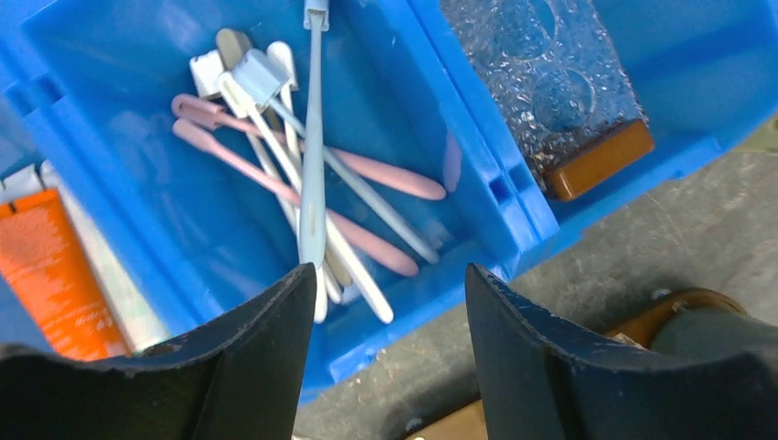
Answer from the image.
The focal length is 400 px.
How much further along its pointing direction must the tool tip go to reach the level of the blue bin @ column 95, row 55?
10.5 centimetres

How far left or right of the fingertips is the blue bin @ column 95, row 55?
left: 14.3 centimetres

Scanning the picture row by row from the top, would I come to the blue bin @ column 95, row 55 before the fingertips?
yes

